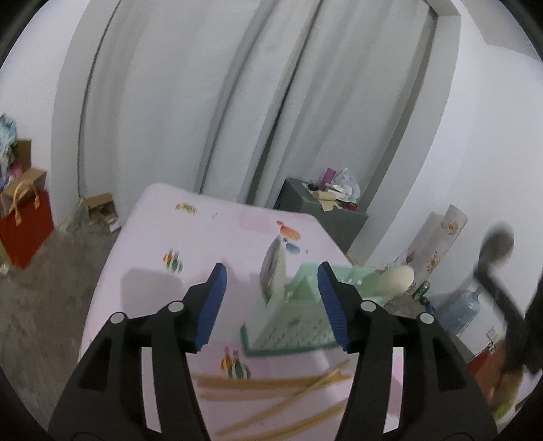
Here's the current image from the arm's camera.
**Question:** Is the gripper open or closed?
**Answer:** It is open.

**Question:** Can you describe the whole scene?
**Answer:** A pale pinkish surface with small markings holds a light green container, with brown and cream strips lying in front of it. Dark gripper parts reach in from the bottom of the view. Behind are tall white panels, a dark grey box-like piece with items on top, and something reddish-brown off to the left.

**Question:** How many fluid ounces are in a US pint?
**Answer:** 16 fluid ounces

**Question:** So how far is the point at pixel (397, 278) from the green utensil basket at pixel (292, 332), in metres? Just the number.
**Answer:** 0.164

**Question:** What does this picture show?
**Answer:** A black gripper is held over a pale patterned surface with a light green container on it, in a room with tall white panels.

